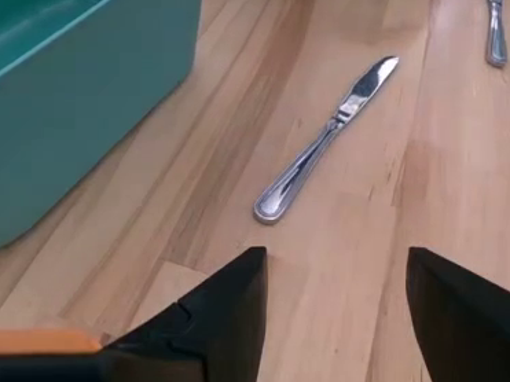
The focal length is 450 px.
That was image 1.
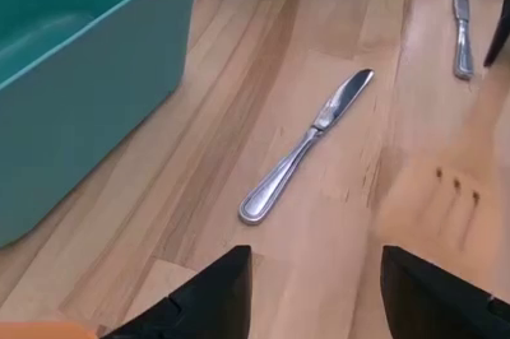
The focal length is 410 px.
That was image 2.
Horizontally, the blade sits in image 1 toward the right.
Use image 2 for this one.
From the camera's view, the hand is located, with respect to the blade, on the left.
